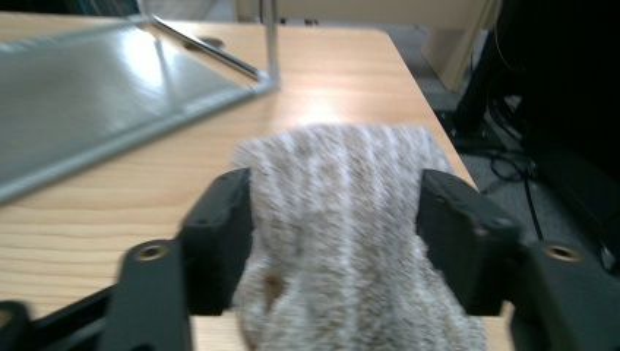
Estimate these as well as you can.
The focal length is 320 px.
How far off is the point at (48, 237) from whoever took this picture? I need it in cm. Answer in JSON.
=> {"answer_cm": 18.2}
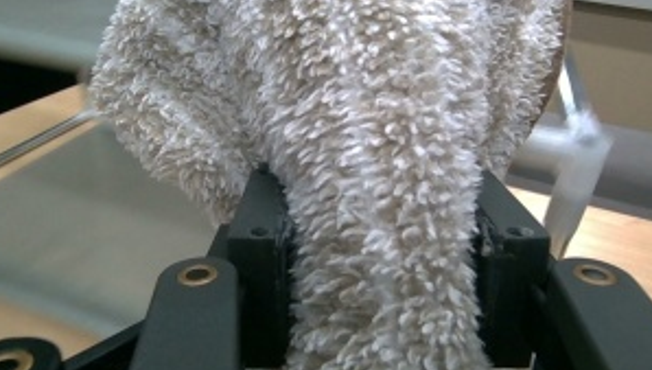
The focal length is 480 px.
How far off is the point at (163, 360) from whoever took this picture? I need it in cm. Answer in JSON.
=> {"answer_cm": 5.5}
